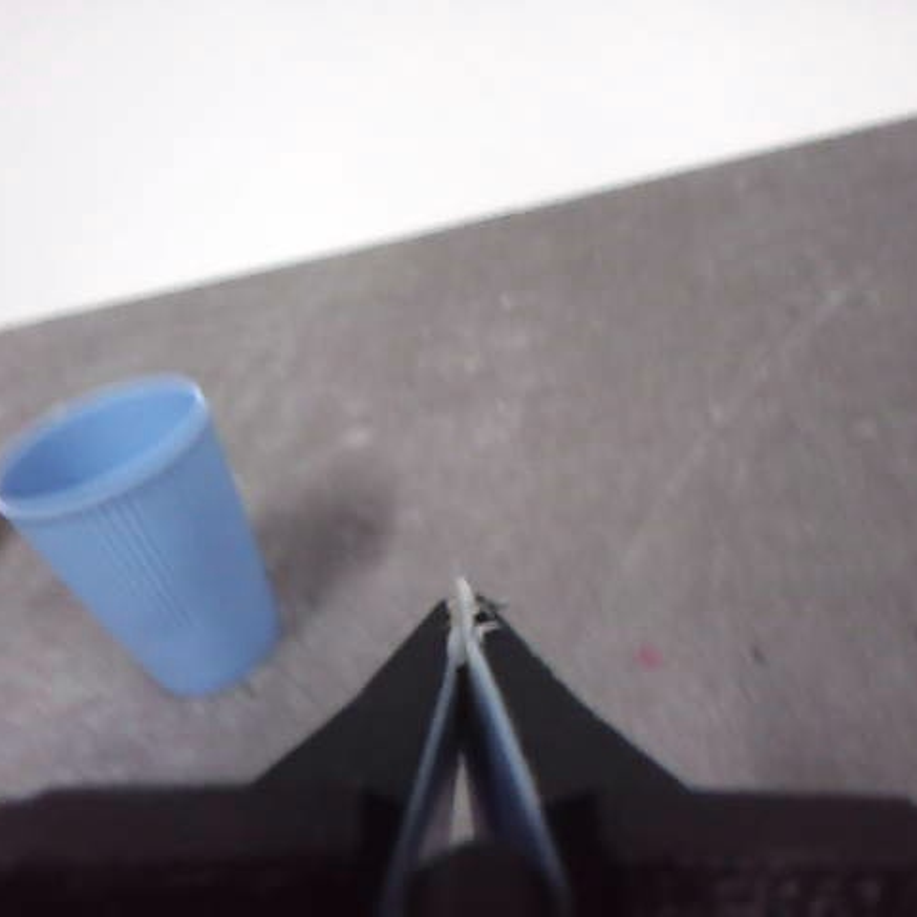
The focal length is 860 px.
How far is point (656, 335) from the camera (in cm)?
49.0
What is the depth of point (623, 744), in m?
0.088
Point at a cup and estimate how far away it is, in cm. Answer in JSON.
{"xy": [119, 488], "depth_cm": 28.3}
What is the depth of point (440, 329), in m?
0.578
